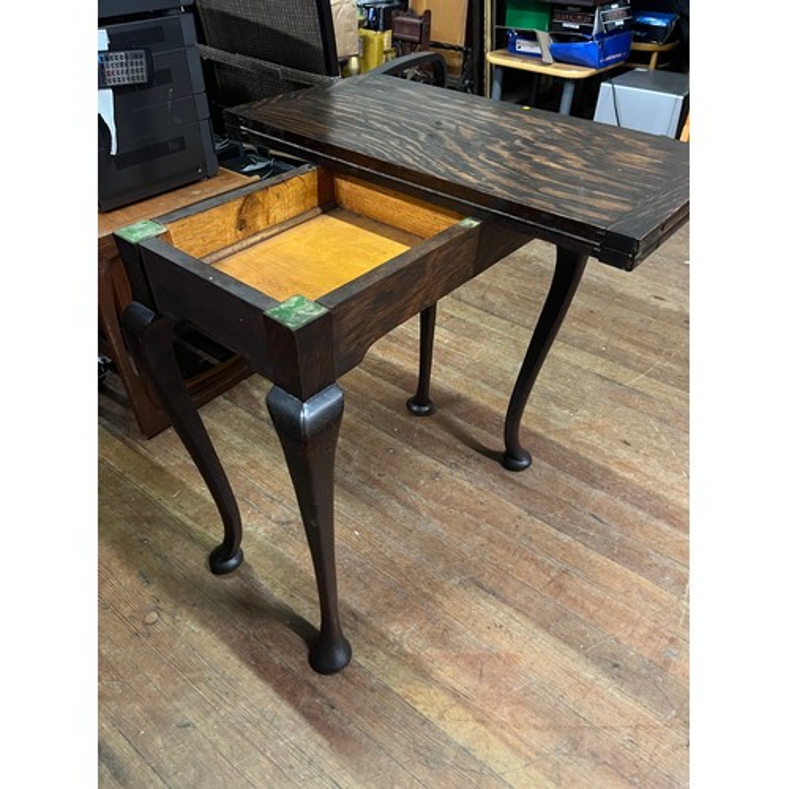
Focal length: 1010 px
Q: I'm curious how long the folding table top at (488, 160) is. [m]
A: about 0.79 m
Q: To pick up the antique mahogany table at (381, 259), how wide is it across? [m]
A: about 0.93 m
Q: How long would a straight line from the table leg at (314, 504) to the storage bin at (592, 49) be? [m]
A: about 2.84 m
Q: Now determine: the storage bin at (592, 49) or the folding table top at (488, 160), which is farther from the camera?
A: the storage bin
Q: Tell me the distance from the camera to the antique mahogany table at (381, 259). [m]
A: about 1.76 m
